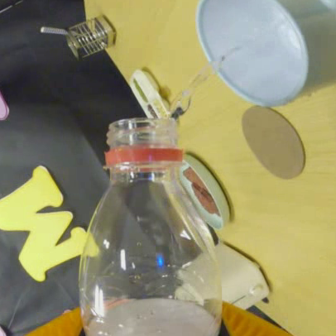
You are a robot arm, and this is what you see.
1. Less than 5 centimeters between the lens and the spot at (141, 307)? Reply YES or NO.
NO
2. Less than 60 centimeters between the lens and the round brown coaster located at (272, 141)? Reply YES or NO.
YES
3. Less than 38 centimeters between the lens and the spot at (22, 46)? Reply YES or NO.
NO
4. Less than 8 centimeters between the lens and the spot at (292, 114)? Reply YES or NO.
NO
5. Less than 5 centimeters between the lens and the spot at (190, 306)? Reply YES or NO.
NO
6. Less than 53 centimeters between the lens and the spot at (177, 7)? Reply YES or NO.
YES
